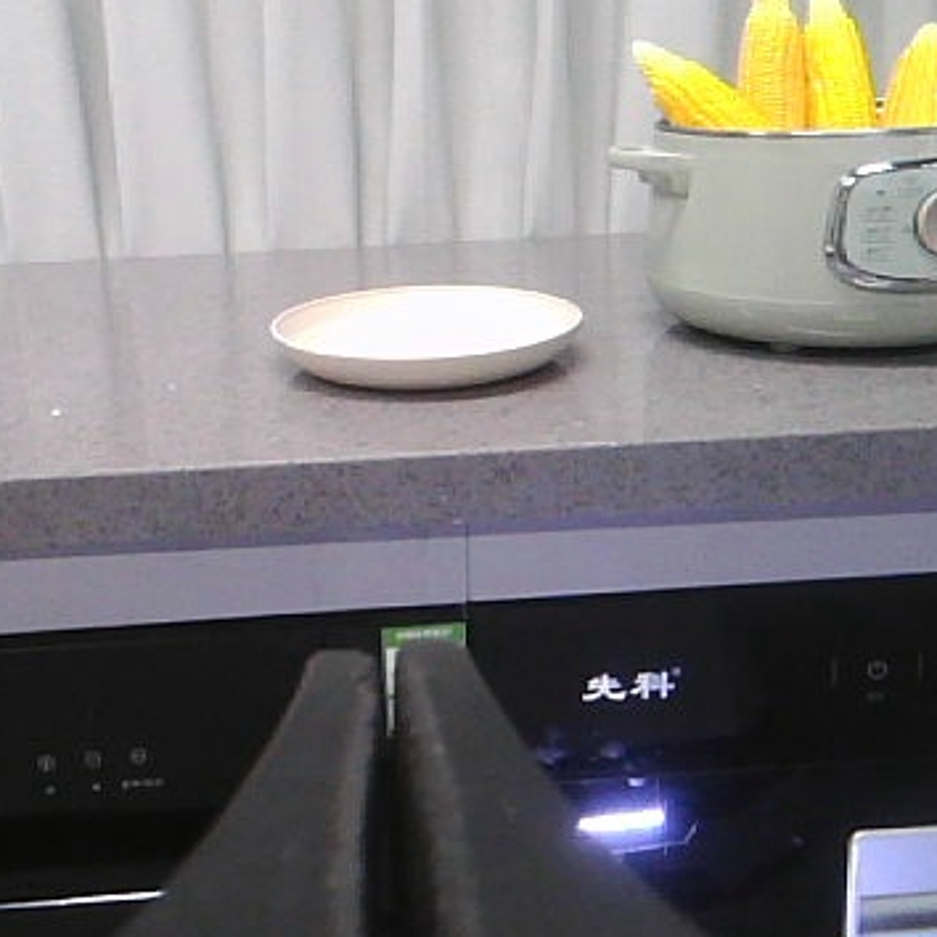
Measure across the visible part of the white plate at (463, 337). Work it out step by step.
Physical size ≈ 18.7 cm
Edges: (273, 337), (570, 337)
Size in the image = 570 − 273 = 297 px
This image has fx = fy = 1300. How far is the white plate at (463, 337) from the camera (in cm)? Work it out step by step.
Distance = focal length × physical size / size in the image = 1300 × 18.7 / 297 = 81.9 cm
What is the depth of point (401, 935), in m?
0.109
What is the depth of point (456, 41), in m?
1.228
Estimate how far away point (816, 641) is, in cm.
71.2
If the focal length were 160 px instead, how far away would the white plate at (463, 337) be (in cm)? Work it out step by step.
Distance = focal length × physical size / size in the image = 160 × 18.7 / 297 = 10.1 cm
